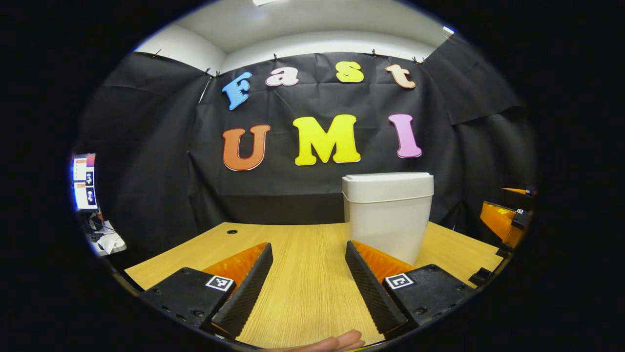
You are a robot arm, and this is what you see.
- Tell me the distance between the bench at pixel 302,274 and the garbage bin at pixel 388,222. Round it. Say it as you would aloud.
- Twenty-seven centimetres.
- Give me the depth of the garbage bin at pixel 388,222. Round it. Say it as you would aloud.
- Twenty-six centimetres.
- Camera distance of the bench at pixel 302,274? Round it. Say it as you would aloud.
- Thirty-five centimetres.
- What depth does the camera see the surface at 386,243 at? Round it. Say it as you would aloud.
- Twenty-seven centimetres.
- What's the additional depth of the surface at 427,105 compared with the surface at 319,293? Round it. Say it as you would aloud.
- Forty-three centimetres.
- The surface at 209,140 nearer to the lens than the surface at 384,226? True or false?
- False.
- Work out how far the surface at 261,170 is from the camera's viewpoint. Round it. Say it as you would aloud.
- Seventy-eight centimetres.
